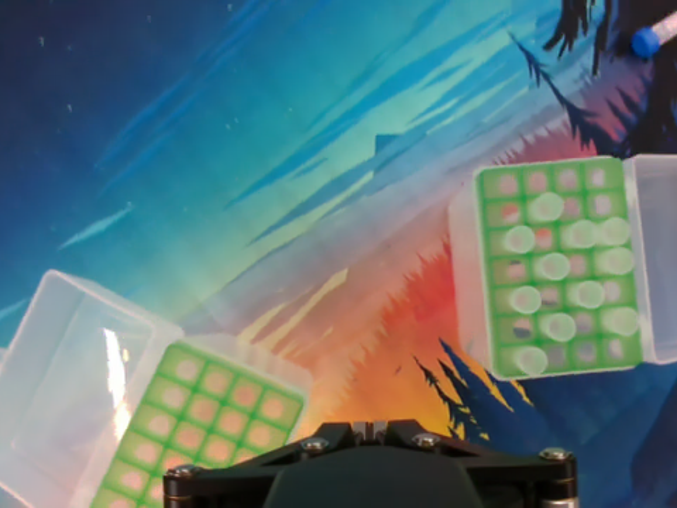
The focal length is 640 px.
- What's the depth to the spot at pixel (501, 429)? A rough figure will do.
- 49 cm
- What's the spatial distance between the spot at pixel (466, 172) and the spot at pixel (415, 164)? A rough figure will do.
- 4 cm
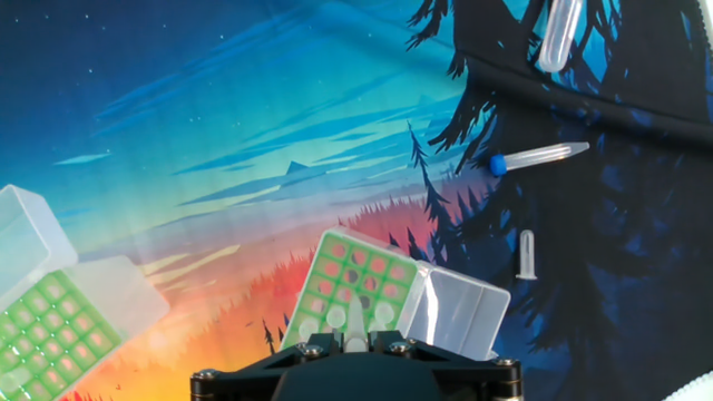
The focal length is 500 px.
- What's the depth to the spot at pixel (643, 265)? A rough figure will do.
- 56 cm
- What's the spatial distance between the spot at pixel (332, 293) and the spot at pixel (78, 60)? A rough figure will do.
- 39 cm
